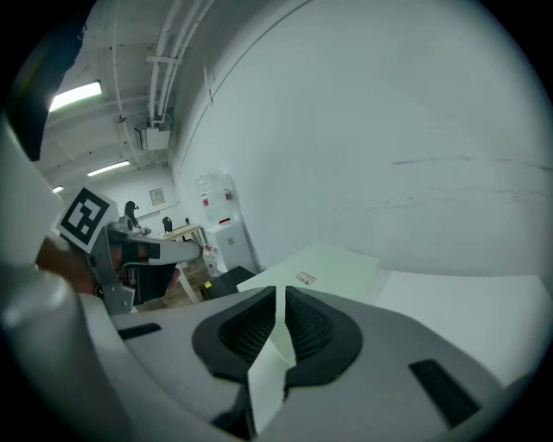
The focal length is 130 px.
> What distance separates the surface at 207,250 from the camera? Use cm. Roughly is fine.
That's 175 cm.
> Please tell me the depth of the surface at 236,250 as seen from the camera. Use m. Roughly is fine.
The surface at 236,250 sits about 1.15 m away.
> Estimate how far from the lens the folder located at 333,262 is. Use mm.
Approximately 351 mm.
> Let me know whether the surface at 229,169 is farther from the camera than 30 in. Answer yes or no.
Yes
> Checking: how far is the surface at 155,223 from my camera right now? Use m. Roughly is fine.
3.61 m or so.
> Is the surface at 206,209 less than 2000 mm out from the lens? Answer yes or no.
Yes
